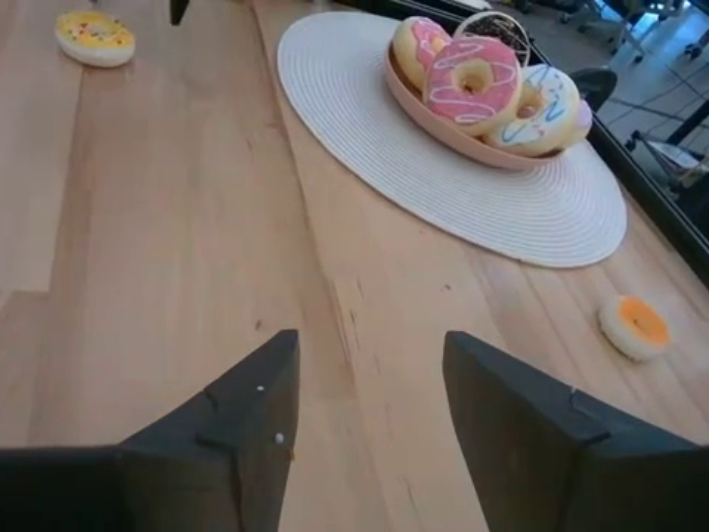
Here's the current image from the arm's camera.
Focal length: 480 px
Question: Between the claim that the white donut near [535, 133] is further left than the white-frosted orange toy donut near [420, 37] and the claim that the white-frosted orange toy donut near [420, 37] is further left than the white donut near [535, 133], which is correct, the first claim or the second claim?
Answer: the second claim

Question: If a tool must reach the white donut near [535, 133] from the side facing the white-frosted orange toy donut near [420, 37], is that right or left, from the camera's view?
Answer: left

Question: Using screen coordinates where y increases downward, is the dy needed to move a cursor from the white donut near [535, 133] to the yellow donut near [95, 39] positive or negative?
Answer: negative

